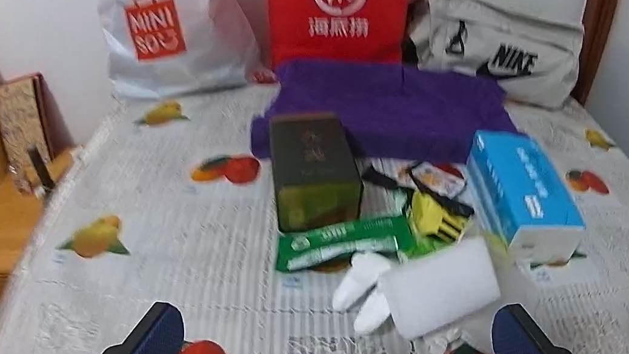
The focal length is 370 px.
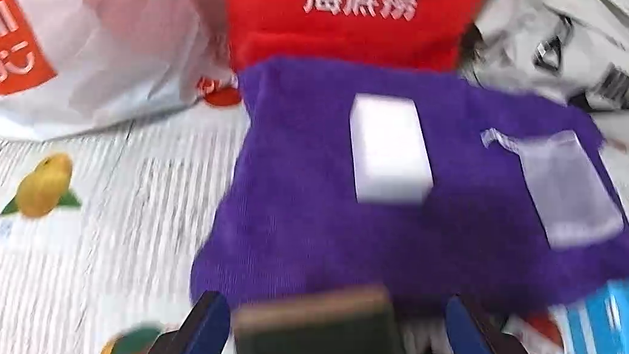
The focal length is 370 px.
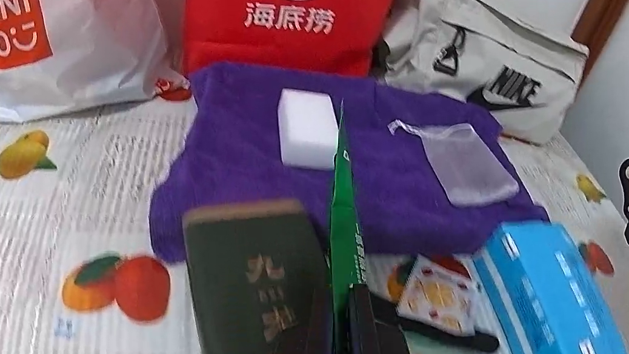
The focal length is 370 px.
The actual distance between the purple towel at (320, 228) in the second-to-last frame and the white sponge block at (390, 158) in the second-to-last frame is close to 71 millimeters.
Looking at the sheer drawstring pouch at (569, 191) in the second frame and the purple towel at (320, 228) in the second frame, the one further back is the sheer drawstring pouch.
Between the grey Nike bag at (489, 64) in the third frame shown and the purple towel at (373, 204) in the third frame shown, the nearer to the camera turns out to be the purple towel.
